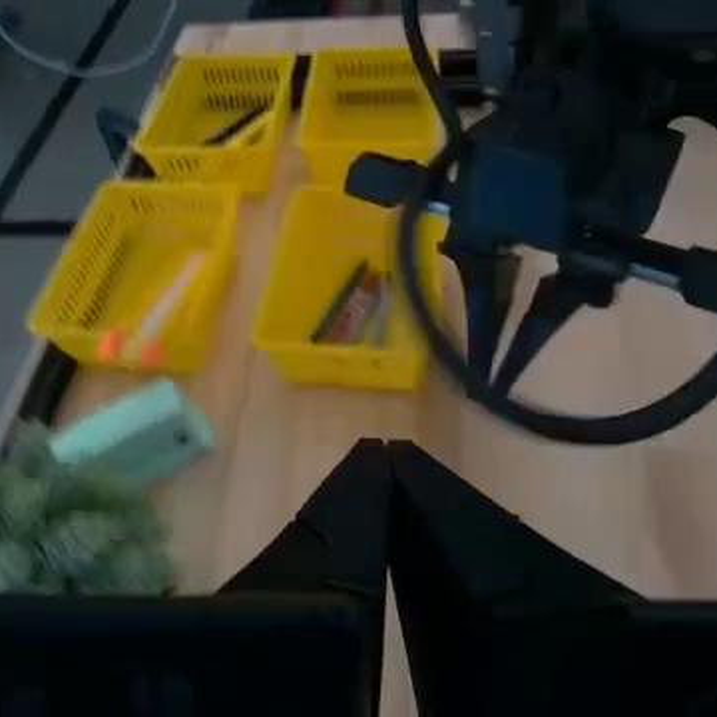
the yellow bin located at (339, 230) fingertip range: 15.9 in.
